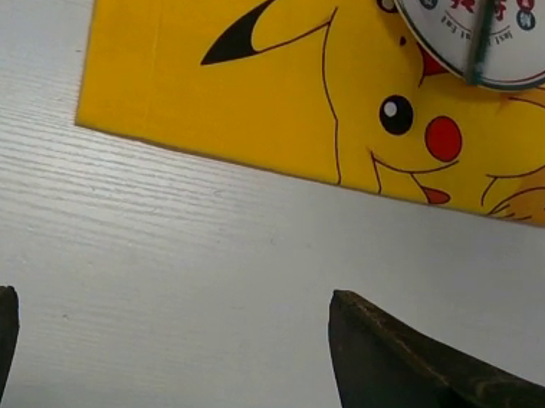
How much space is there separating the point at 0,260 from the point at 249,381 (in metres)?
0.173

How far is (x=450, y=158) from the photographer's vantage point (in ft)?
1.473

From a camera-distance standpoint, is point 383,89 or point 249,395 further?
point 383,89

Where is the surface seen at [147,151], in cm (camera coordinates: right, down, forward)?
(-7.9, -3.3, 35.0)

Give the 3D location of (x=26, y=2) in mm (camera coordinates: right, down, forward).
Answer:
(-147, -122, 328)

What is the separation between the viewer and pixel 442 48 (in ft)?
1.445

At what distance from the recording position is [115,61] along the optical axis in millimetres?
347

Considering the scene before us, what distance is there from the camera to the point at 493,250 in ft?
1.506

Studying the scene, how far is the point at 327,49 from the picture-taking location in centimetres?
41.3

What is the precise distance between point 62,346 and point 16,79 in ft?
0.529

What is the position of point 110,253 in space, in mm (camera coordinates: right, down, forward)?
(-99, 30, 333)

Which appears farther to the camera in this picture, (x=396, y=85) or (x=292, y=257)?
(x=396, y=85)

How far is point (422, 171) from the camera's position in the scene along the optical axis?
436 millimetres

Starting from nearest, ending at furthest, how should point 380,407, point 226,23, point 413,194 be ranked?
point 380,407, point 226,23, point 413,194

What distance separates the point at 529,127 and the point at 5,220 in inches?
15.96

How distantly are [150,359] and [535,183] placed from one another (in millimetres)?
336

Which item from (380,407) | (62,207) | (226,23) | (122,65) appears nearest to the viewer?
(380,407)

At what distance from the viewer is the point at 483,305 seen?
0.449 metres

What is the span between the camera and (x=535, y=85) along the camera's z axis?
46.4 cm

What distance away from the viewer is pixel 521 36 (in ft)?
1.599

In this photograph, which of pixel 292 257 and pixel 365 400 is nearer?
pixel 365 400

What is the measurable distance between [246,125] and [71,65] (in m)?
0.118

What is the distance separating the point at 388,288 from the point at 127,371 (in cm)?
19.5
